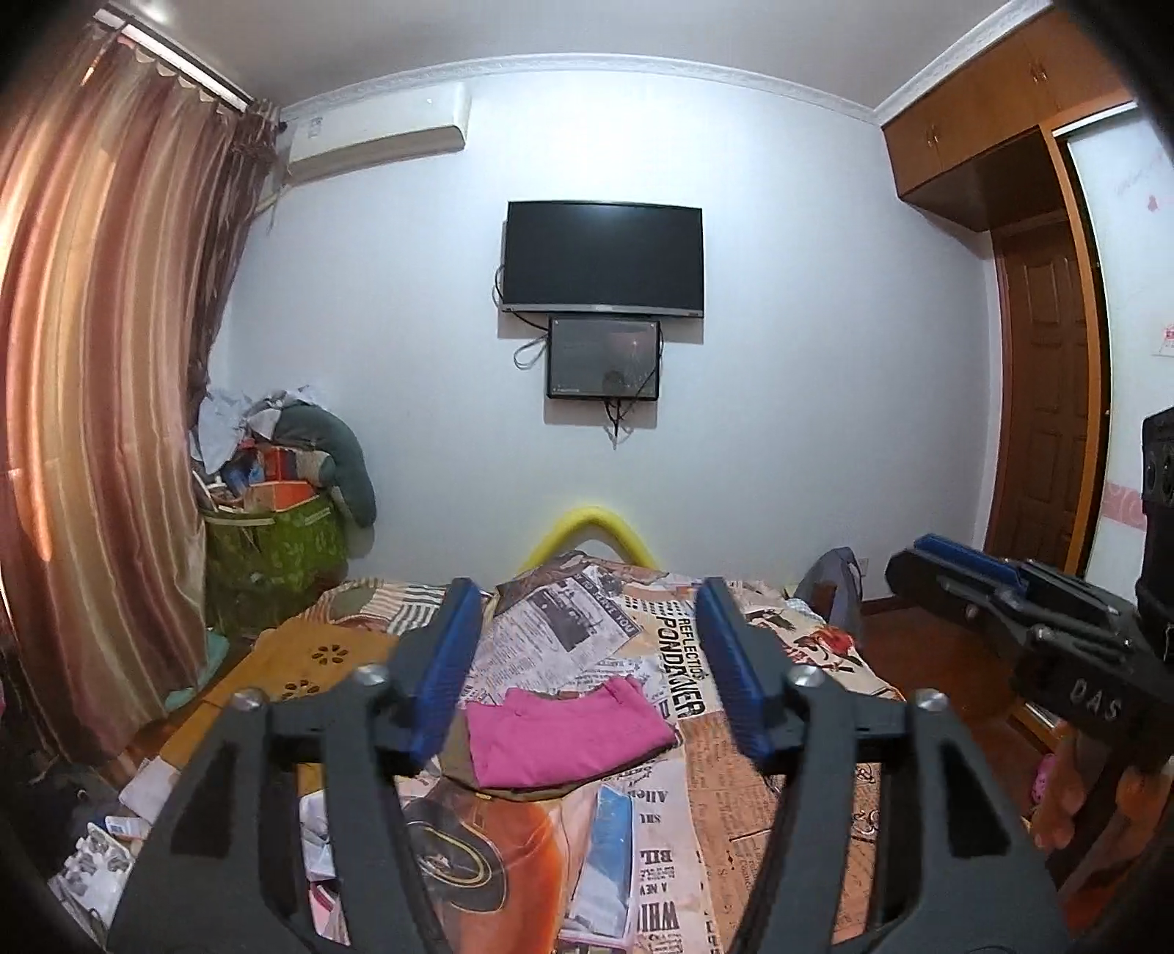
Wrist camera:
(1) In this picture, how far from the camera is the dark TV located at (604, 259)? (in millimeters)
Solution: about 1482 mm
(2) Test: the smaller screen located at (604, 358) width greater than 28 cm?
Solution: yep
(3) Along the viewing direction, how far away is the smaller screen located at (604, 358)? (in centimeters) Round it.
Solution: about 154 cm
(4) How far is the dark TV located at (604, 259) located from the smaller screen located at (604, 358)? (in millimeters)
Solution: about 366 mm
